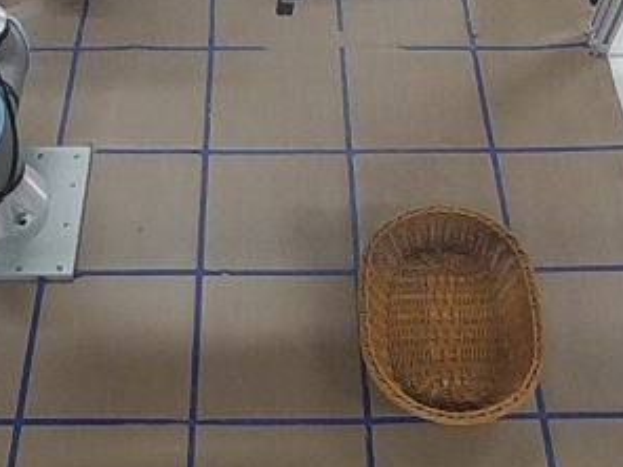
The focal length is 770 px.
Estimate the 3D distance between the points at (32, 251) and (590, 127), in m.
0.947
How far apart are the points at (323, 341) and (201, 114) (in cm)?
48.5
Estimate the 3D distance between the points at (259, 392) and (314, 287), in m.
0.188
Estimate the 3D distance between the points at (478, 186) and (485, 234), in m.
0.145
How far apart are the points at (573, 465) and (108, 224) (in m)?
0.774
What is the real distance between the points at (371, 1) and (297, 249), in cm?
58.9
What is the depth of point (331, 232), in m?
1.220
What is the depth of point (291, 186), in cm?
126.7
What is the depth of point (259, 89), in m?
1.376
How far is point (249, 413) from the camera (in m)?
1.069
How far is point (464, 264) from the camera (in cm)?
116.7
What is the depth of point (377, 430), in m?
1.057
